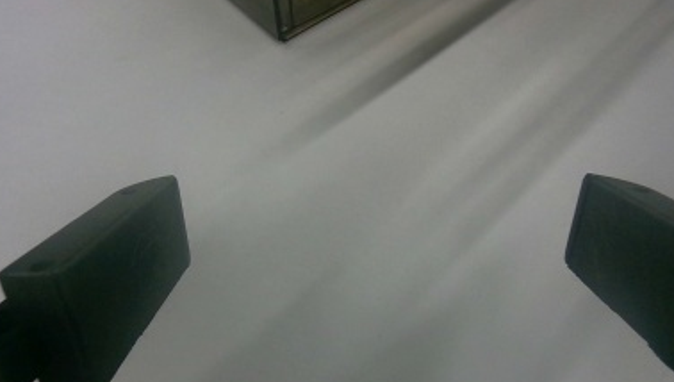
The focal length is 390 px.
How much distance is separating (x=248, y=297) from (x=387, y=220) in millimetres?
55

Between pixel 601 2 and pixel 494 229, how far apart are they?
16.9cm

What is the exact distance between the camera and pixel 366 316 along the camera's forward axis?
0.12 m

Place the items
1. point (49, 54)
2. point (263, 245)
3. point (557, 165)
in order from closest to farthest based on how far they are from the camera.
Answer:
point (263, 245) → point (557, 165) → point (49, 54)

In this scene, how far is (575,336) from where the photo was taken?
12.2cm

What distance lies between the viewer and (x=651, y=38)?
20.0cm

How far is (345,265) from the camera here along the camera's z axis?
0.13 m

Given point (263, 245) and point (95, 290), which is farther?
point (263, 245)

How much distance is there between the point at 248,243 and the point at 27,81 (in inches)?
4.93

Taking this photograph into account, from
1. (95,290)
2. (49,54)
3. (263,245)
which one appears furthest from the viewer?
(49,54)

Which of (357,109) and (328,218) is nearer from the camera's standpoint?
(328,218)

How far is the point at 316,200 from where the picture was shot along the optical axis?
14.5 cm

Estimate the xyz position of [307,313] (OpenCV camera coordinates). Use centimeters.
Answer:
(-0.9, 3.9, 12.4)

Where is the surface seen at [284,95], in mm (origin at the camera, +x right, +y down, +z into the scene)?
(-23, -42, 170)

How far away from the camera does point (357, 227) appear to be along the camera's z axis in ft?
0.46

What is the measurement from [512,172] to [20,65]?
0.708ft

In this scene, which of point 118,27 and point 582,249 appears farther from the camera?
point 118,27

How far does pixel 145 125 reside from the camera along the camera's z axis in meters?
0.16

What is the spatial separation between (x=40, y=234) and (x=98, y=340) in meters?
0.10

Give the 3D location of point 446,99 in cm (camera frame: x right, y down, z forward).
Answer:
(4.9, -4.1, 17.2)

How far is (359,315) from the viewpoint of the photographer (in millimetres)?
124

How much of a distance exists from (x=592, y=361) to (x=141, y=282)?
0.13 metres

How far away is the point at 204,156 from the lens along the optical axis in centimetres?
15.3
